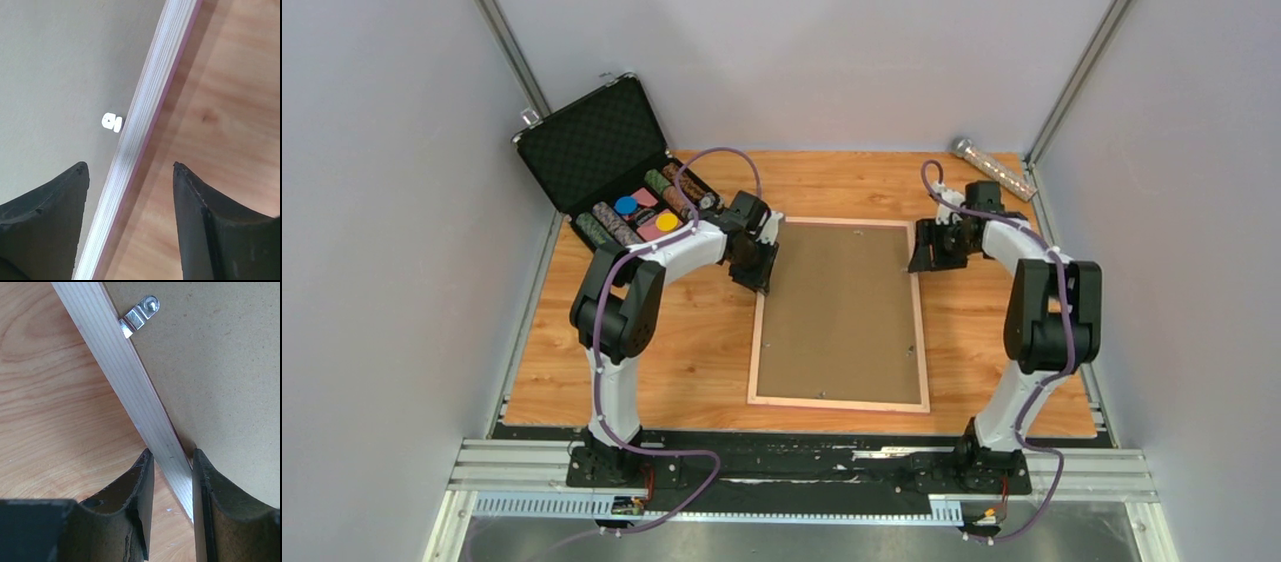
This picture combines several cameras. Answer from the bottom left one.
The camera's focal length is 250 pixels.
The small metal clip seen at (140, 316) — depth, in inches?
4.3 inches
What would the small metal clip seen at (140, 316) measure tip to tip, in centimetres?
2.0 centimetres
